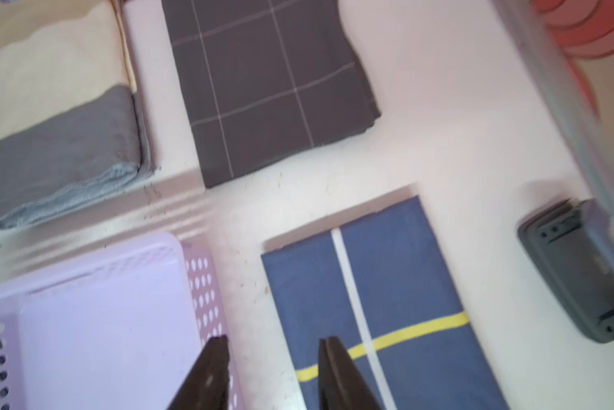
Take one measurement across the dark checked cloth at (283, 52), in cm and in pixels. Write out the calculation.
Physical size ~ 19.5 cm
Opposite edges: (181, 88), (343, 32)
Size in the image = sqrt((343 - 181)**2 + (88 - 32)**2) = 171 px
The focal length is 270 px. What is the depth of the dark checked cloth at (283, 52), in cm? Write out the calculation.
Distance from the camera = focal length * physical size / size in the image = 270 * 19.5 / 171 = 30.8 cm
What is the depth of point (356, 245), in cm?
26.1
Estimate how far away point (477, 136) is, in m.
0.278
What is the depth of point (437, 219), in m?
0.270
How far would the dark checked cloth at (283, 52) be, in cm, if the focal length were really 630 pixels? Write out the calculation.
Distance from the camera = focal length * physical size / size in the image = 630 * 19.5 / 171 = 71.8 cm
